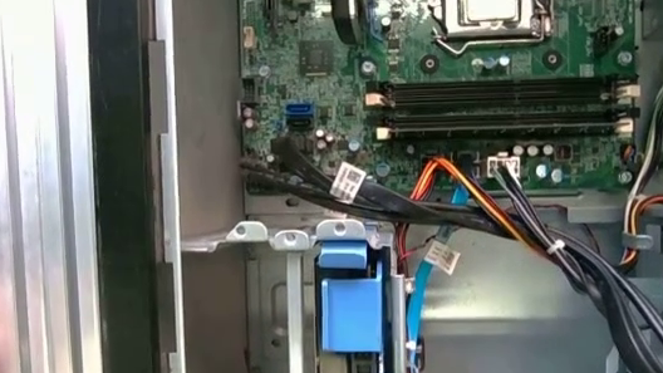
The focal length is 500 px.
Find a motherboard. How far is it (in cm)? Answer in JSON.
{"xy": [471, 39], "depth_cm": 30.5}
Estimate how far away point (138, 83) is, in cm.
16.2
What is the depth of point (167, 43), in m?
0.168
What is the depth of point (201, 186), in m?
0.237
